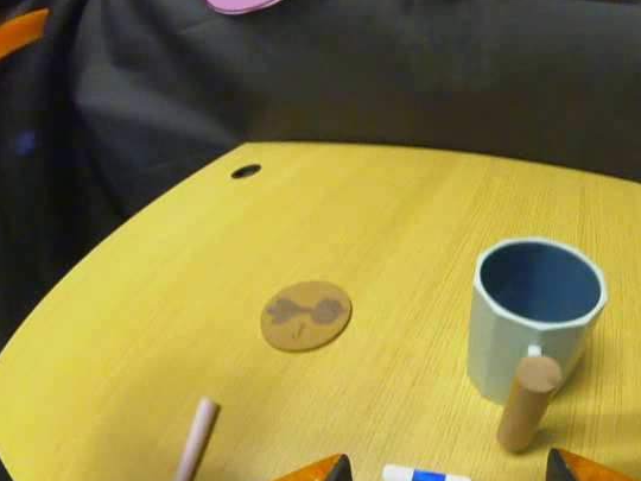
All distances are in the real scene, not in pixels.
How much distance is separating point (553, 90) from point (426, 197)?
25.9 centimetres

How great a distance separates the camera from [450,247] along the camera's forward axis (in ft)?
1.248

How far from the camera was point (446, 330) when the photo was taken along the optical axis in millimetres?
287

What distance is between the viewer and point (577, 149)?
0.461 meters

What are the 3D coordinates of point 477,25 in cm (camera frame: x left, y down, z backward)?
(-17.8, -35.4, -42.6)

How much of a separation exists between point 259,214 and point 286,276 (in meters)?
0.167

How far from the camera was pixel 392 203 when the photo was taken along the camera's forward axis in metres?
0.483

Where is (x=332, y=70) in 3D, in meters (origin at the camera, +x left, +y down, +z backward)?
(0.004, -0.321, -0.585)

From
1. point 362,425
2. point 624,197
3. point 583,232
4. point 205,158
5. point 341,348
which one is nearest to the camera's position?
point 362,425

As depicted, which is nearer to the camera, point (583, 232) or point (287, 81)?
point (583, 232)

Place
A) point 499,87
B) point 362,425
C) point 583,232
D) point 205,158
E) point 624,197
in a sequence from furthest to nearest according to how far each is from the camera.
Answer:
point 205,158, point 499,87, point 624,197, point 583,232, point 362,425

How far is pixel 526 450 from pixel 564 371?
6.8cm

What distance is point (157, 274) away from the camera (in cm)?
47.0

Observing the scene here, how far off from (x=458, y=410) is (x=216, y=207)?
1.604 feet

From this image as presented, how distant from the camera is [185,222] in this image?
575mm

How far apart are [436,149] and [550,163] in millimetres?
187

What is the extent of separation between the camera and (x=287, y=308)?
35.3 centimetres

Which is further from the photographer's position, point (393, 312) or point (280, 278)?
point (280, 278)

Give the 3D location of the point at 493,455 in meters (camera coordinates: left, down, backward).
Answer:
(-0.100, 0.154, -0.186)

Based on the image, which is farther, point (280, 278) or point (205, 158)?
point (205, 158)

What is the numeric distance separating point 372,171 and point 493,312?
0.438 m

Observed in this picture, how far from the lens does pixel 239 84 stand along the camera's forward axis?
26.84 inches

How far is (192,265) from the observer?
1.522ft
